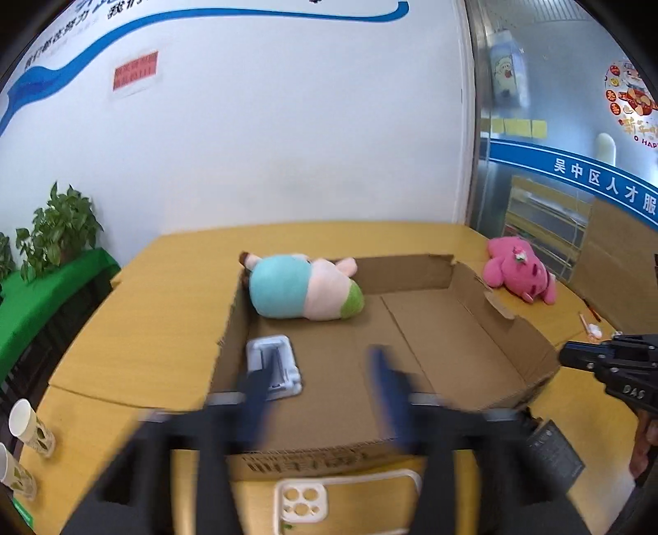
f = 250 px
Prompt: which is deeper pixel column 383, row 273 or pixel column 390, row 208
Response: pixel column 390, row 208

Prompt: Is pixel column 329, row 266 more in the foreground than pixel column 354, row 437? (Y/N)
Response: N

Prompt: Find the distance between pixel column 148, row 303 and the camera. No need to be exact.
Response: 47 cm

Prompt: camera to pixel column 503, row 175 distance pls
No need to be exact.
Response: 84 cm

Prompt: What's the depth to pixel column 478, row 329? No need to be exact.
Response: 41 cm

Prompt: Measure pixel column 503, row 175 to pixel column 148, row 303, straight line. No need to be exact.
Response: 135 cm

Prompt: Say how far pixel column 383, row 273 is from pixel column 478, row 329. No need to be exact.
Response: 22 cm

